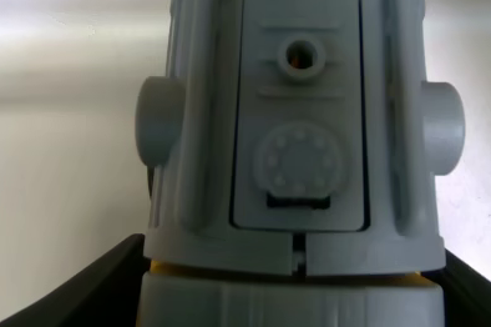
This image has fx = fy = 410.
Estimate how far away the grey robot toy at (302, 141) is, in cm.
7.7
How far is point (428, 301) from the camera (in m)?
0.07
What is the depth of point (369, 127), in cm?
7.4
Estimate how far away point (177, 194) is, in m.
0.07
